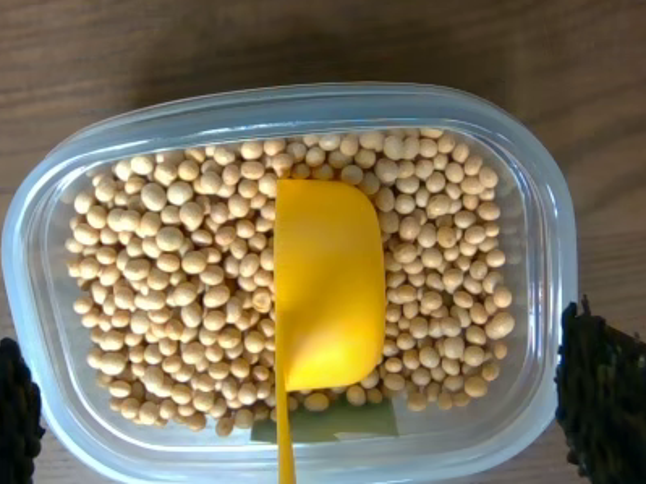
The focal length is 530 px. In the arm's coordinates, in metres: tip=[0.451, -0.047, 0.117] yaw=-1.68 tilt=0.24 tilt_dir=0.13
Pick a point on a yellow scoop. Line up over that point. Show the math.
Yellow scoop: at (331, 282)
Spot straight below the gripper: (290, 279)
Gap right in the image ≈ 0.012 m
Gap up in the image ≈ -0.001 m
Image right, in the arm's axes = (cos(yaw), sin(yaw)) = (cos(-1.68), sin(-1.68)) = (-0.109, -0.994)
Image up, in the arm's axes = (-sin(yaw), cos(yaw)) = (0.994, -0.109)
Move = gap right × image right + gap up × image up = 0.012 × (-0.109, -0.994) + (-0.001) × (0.994, -0.109) = (-0.002, -0.012) m
Target = tip + move = (0.451, -0.047) + (-0.002, -0.012) = (0.449, -0.059) m
Length of the move = √((-0.002)² + (-0.012)²) = 0.012 m
Already lined up (within 0.02 m)? 0.012 < 0.02, so yes
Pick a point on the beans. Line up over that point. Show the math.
Beans: at (172, 290)
Spot straight below the gripper: (290, 279)
Gap right in the image ≈ -0.036 m
Gap up in the image ≈ -0.009 m
Image right, in the arm's axes = (cos(yaw), sin(yaw)) = (cos(-1.68), sin(-1.68)) = (-0.109, -0.994)
Image up, in the arm's axes = (-sin(yaw), cos(yaw)) = (0.994, -0.109)
Move = gap right × image right + gap up × image up = -0.036 × (-0.109, -0.994) + (-0.009) × (0.994, -0.109) = (-0.005, 0.037) m
Target = tip + move = (0.451, -0.047) + (-0.005, 0.037) = (0.446, -0.010) m
Length of the move = √((-0.005)² + 0.037²) = 0.037 m
Already lined up (within 0.02 m)? 0.037 ≥ 0.02, so no
